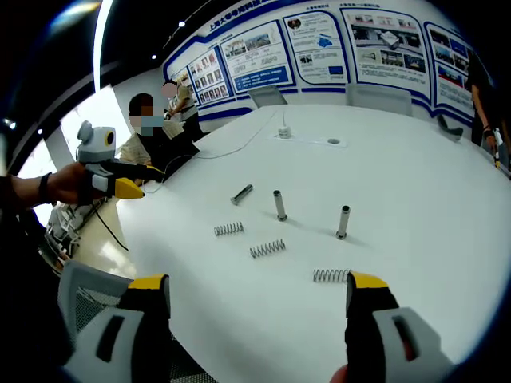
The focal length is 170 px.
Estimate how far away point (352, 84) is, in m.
0.714
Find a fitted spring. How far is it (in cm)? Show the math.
Pixel: (274, 246)
Opposite edges: (250, 253), (284, 243)
Span in pixels = √((284 - 250)² + (253 - 243)²) = 35 px
Actual span ≈ 5.4 cm
Distance from the camera = focal length × actual span / span in pixels = 170 × 5.4 / 35 = 26.2 cm
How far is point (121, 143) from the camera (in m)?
2.985
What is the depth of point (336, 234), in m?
0.232
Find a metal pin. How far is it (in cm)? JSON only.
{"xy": [238, 197], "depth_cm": 34.7}
